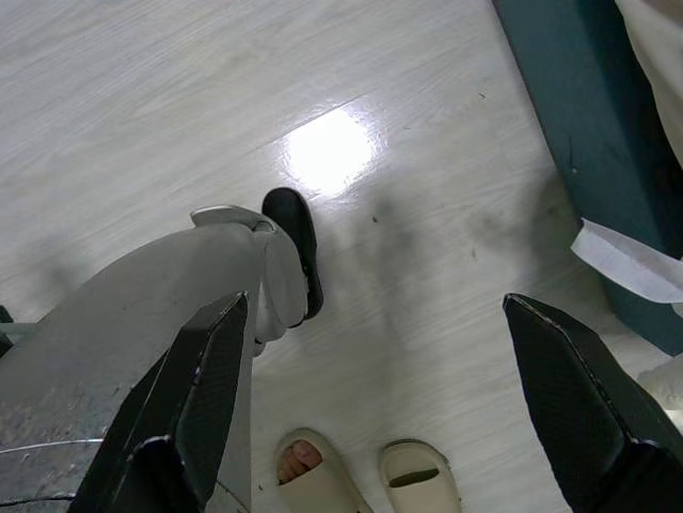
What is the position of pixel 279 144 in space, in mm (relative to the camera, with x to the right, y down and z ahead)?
(-85, -145, 586)

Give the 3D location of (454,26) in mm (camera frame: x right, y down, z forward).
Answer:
(148, -297, 568)

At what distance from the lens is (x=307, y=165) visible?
1.945ft

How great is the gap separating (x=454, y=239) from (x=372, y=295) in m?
0.14

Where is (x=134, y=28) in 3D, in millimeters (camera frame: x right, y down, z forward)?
(-269, -290, 560)

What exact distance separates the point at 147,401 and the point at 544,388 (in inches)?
3.09

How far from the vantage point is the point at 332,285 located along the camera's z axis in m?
0.62

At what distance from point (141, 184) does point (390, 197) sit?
34.1cm

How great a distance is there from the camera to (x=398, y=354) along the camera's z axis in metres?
0.63

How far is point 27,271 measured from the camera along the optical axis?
60.5cm

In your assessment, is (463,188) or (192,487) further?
(463,188)

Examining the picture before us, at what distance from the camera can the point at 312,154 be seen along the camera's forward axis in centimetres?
59.1

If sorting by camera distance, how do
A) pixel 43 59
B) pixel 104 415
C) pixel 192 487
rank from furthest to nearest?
pixel 43 59 > pixel 104 415 > pixel 192 487

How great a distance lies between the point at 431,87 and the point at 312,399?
1.540 ft

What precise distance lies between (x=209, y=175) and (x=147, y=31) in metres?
0.20

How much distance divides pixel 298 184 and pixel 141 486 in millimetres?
546

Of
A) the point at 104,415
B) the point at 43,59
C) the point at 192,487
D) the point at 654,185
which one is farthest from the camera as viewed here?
the point at 43,59

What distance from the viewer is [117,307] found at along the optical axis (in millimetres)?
141

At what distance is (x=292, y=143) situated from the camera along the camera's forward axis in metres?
0.59

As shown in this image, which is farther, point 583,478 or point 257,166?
point 257,166

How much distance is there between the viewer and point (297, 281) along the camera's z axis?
44.0 centimetres

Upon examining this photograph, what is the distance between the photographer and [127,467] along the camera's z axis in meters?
0.06

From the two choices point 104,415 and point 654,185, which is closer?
point 104,415
